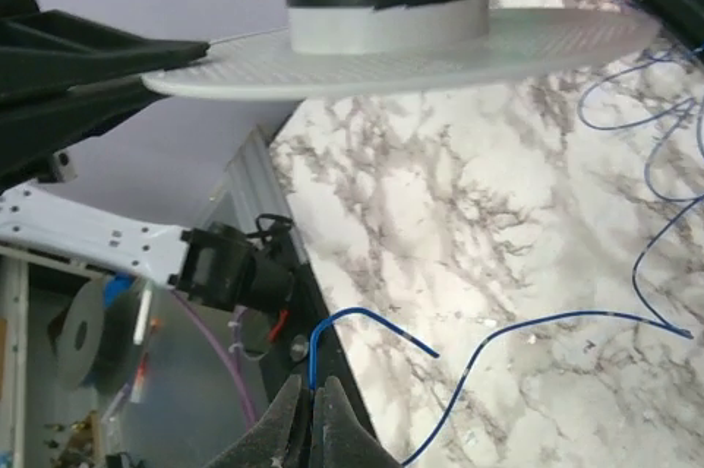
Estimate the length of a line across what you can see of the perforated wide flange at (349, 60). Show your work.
Physical size ≈ 17.6 cm
Endpoints: (144, 80), (656, 31)
Size in the image = √((656 − 144)² + (80 − 31)²) = 514 px
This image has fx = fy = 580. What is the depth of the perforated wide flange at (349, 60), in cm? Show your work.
Distance = focal length × physical size / size in the image = 580 × 17.6 / 514 = 19.9 cm
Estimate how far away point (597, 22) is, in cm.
21.3
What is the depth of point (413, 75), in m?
0.156
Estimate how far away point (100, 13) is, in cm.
66.4
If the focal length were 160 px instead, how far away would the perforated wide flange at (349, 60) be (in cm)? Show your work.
Distance = focal length × physical size / size in the image = 160 × 17.6 / 514 = 5.5 cm
